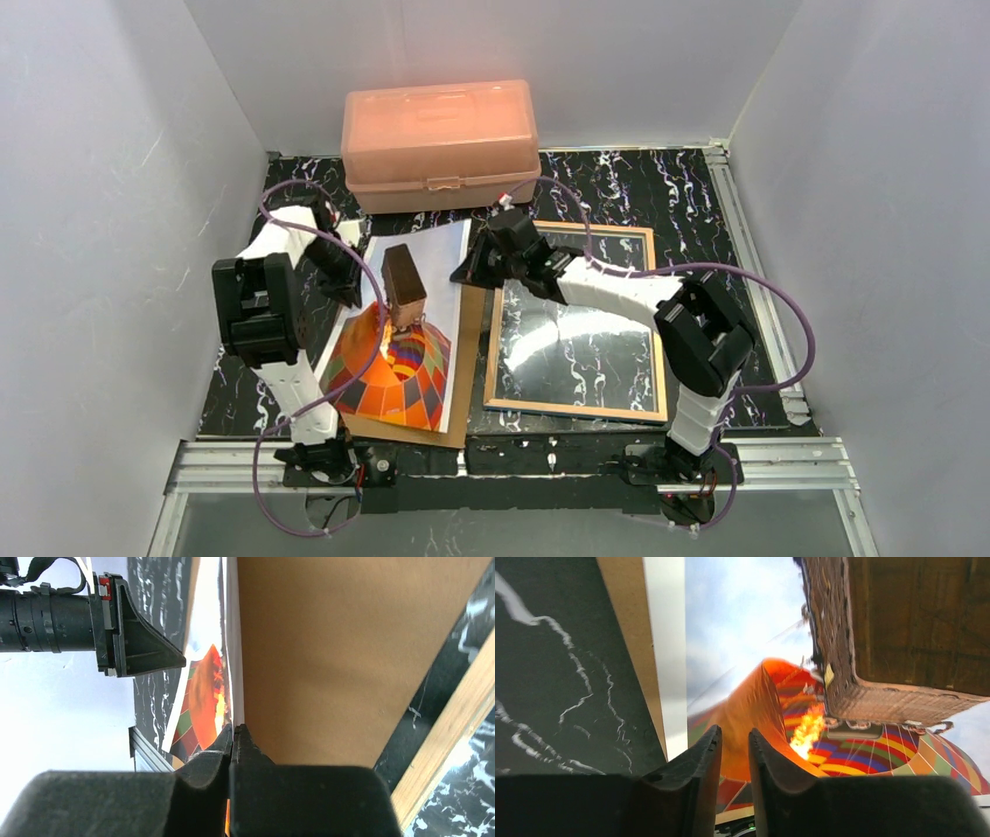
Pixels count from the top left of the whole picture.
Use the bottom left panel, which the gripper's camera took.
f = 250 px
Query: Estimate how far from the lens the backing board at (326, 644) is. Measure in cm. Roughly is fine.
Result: 22
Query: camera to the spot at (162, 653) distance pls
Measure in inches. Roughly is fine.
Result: 12
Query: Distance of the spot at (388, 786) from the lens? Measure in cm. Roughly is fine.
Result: 21
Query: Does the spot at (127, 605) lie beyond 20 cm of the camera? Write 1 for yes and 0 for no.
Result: 1
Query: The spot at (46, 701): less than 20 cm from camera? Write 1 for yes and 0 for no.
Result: 0
